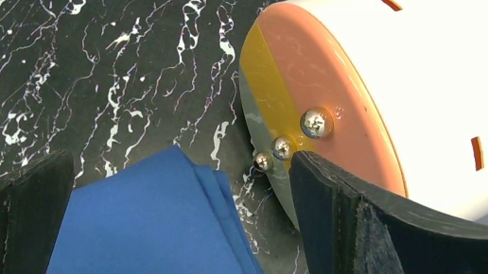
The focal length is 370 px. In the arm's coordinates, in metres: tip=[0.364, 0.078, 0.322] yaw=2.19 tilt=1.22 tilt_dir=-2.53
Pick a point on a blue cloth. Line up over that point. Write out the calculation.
Blue cloth: at (153, 260)
Where the gripper would land: (178, 210)
Offset right in the picture ≈ -0.022 m
Offset up in the picture ≈ -0.046 m
Picture right, in the arm's axes = (cos(yaw), sin(yaw)) = (cos(2.19), sin(2.19)) = (-0.580, 0.814)
Picture up, in the arm's axes = (-sin(yaw), cos(yaw)) = (-0.814, -0.580)
Move = offset right × picture right + offset up × picture up = -0.022 × (-0.580, 0.814) + (-0.046) × (-0.814, -0.580) = (0.050, 0.009) m
Target = tip + move = (0.364, 0.078) + (0.050, 0.009) = (0.414, 0.087) m
Length of the move = √(0.050² + 0.009²) = 0.051 m
Lined up to begin with (within 0.02 m)? 0.051 ≥ 0.02, so no
